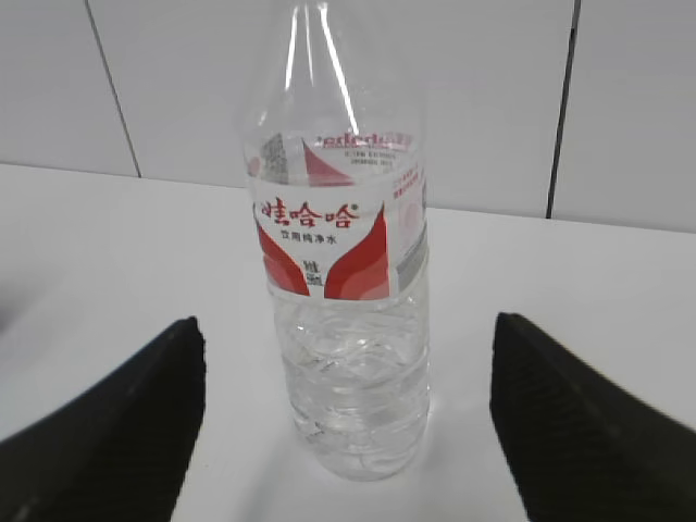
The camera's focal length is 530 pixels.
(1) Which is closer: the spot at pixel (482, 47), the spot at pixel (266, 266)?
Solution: spot at pixel (266, 266)
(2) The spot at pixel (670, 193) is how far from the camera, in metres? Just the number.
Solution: 0.382
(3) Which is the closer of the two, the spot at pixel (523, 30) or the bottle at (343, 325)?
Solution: bottle at (343, 325)
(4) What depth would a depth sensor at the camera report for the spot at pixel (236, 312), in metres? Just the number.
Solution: 0.365
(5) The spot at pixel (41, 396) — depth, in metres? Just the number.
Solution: 0.316
